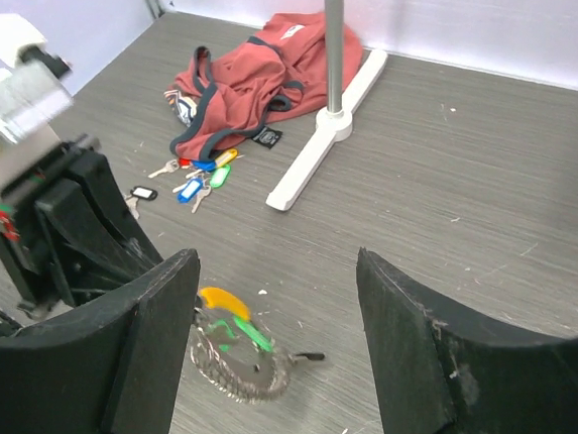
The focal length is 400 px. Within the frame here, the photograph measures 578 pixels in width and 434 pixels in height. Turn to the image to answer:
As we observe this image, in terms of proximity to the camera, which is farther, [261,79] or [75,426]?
[261,79]

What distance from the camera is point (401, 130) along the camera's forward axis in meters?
0.625

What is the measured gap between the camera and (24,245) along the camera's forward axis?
20.0 centimetres

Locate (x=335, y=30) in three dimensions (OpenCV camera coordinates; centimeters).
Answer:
(5.7, -23.1, 48.7)

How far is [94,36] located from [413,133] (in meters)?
0.722

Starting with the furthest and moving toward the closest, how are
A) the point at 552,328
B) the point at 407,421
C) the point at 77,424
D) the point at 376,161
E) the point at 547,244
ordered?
1. the point at 376,161
2. the point at 547,244
3. the point at 552,328
4. the point at 407,421
5. the point at 77,424

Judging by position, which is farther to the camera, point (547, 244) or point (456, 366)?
point (547, 244)

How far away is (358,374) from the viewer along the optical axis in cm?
44.1

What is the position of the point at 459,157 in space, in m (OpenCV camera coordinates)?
(0.250, -0.087, 0.581)

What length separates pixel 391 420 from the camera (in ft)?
0.353

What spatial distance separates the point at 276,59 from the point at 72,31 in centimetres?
47.9

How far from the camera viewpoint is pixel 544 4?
571mm

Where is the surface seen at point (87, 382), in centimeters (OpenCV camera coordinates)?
(-3.5, 2.8, 6.7)

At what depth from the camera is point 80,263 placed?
228 millimetres

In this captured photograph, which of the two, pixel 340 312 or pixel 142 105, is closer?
pixel 340 312

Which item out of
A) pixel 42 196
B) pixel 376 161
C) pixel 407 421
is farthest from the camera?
pixel 376 161

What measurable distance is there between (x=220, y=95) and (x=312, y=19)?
0.276 m

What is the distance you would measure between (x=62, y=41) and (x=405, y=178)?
29.37 inches

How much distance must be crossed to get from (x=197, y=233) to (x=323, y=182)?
0.200 metres

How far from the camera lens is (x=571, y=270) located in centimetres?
47.0

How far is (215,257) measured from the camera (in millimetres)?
546

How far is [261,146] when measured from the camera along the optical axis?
64.8 centimetres

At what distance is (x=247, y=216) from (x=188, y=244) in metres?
0.094
